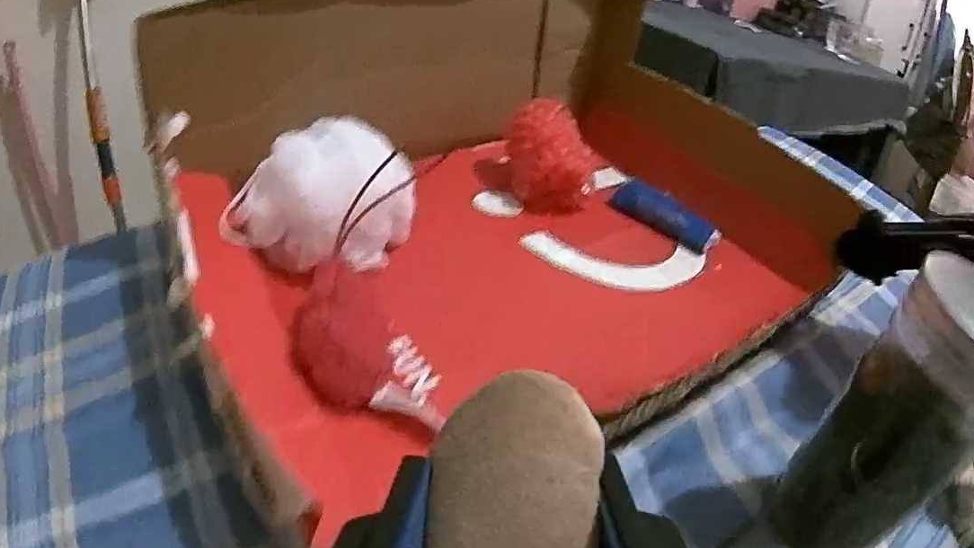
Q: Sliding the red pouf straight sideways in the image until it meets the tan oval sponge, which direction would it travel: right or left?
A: Right
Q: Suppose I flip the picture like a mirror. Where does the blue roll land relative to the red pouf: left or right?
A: Left
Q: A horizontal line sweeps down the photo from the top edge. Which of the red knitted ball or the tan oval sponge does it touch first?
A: The red knitted ball
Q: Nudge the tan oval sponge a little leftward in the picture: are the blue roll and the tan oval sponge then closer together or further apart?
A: Further apart
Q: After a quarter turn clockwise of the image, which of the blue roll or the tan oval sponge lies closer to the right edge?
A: The blue roll
